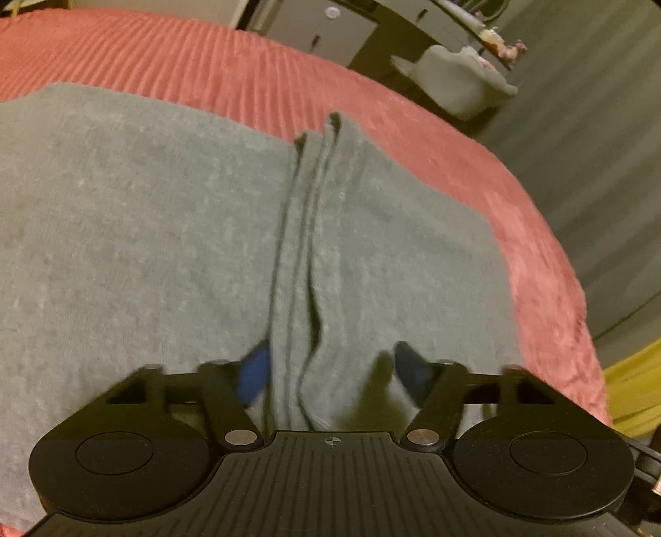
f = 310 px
Please give distance of the gray pants @ [136, 248] from the red bedspread @ [256, 79].
Estimated: 9.3 inches.
Please give distance of the spot at [108, 226] from the spot at [294, 197].
Estimated: 4.2 inches.
Please give distance of the spot at [512, 69] from the spot at [367, 34].
Estimated: 32.8 inches.
Please give distance of the spot at [424, 313] from the spot at [291, 53].
Estimated: 15.2 inches.
Estimate the camera's range to the red bedspread @ [256, 79].
I'd estimate 10.5 inches.
Please determine whether the gray pants @ [136, 248] is closer to the camera than the spot at [584, 164]. (Y/N)
Y
